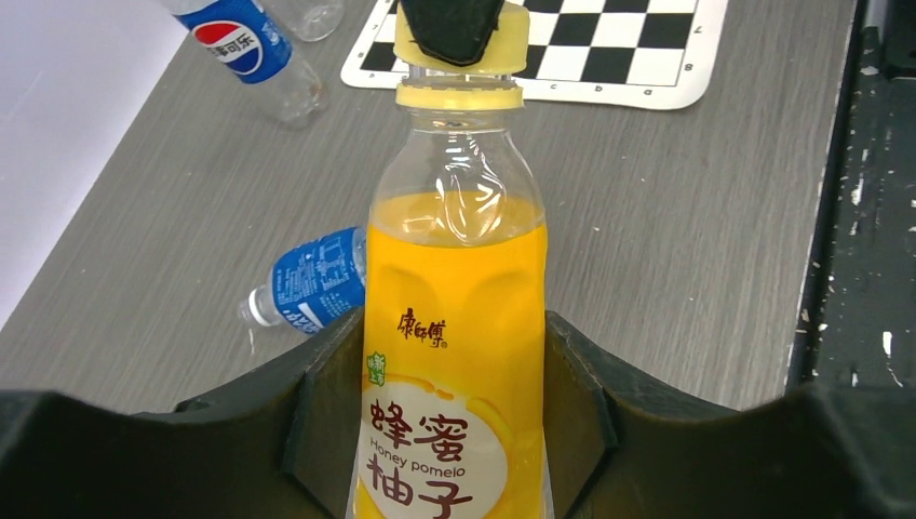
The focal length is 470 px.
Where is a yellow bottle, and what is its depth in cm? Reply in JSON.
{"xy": [449, 456], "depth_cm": 12.1}
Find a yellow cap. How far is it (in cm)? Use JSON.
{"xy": [469, 96], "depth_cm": 10.1}
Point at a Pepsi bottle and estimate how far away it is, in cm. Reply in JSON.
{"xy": [237, 31], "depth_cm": 36.7}
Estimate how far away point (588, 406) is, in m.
0.083
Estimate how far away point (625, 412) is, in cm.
6.6
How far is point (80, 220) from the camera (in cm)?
53.2
